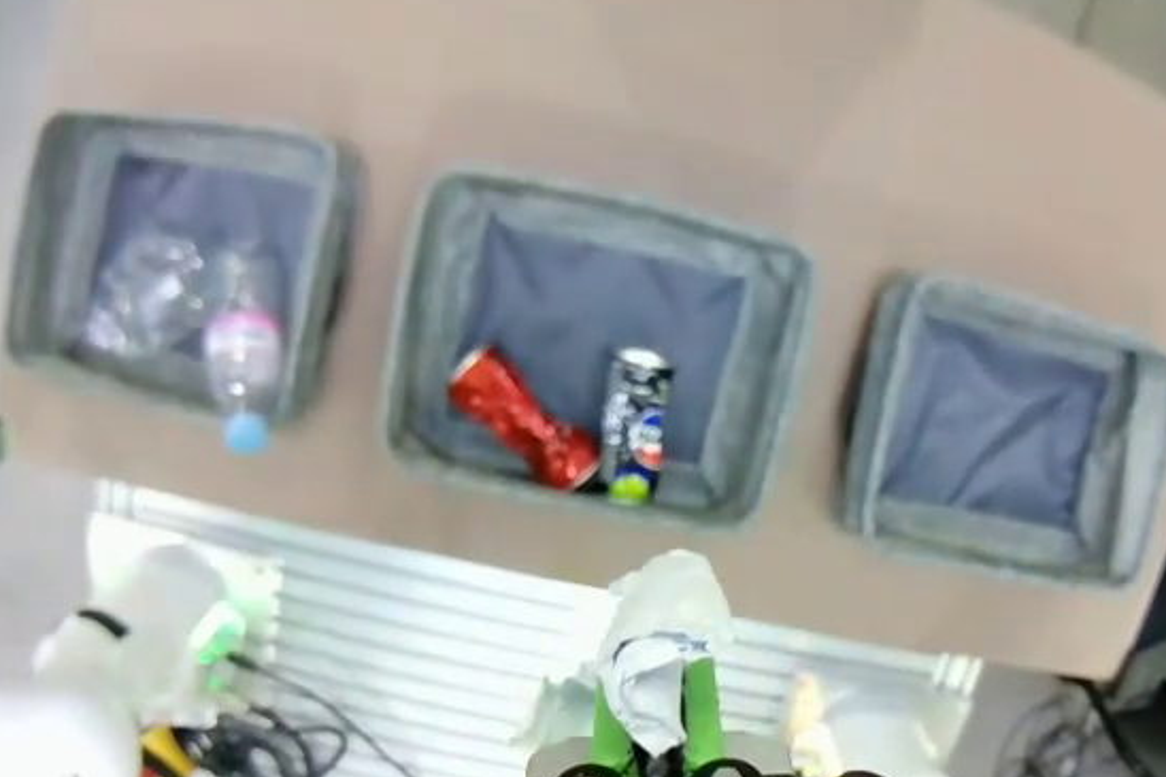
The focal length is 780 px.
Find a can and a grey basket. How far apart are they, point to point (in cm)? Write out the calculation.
Can: pixel (639, 373), depth ≈ 56.8 cm
Grey basket: pixel (81, 150), depth ≈ 50.0 cm
Offset across the image ≈ 52.5 cm
Depth offset = 56.8 − 50.0 = 6.8 cm
Straight-line distance = √(offset across the image² + depth offset²) = √(52.5² + 6.8²) = 52.9 cm
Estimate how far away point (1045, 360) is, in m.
0.629
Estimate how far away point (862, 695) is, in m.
0.857
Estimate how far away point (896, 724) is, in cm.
82.2
